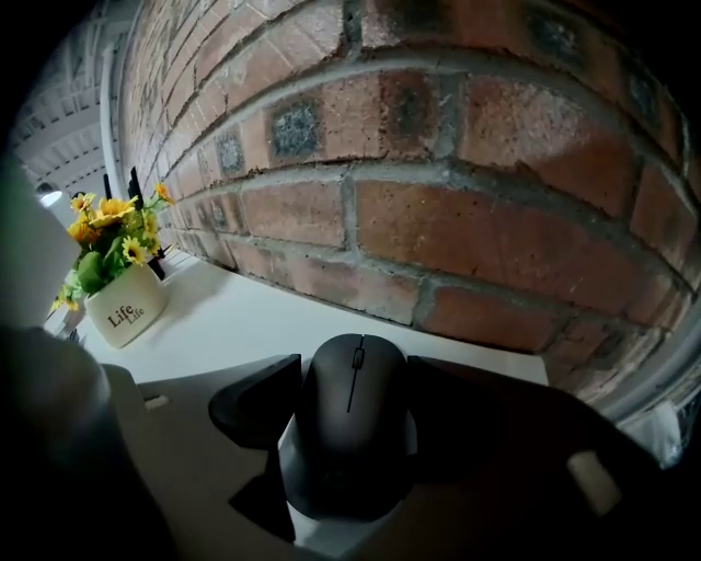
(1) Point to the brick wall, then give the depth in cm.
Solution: (438, 197), 7.4 centimeters
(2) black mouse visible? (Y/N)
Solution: Y
